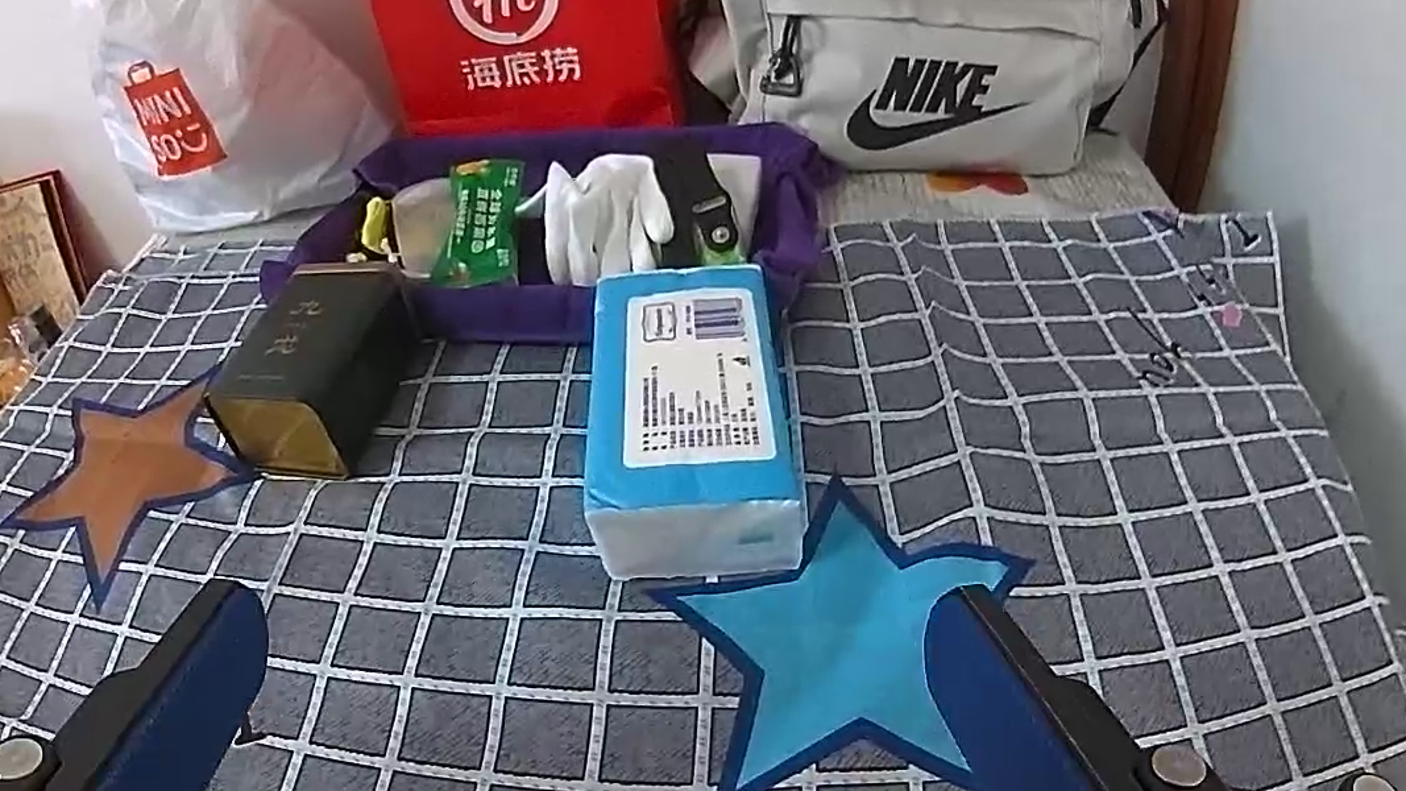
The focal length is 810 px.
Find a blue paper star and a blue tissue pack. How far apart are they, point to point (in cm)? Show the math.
Blue paper star: pixel (826, 644), depth ≈ 31.4 cm
Blue tissue pack: pixel (695, 459), depth ≈ 33.2 cm
Difference across the image ≈ 9.5 cm
Depth difference = 33.2 - 31.4 = 1.8 cm
Distance = sqrt(difference across the image^2 + depth difference^2) = sqrt(9.5^2 + 1.8^2) = 9.7 cm
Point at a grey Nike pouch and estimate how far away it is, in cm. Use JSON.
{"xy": [899, 54], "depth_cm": 52.9}
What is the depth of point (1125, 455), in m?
0.35
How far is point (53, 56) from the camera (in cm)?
74.8
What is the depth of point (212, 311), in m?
0.57
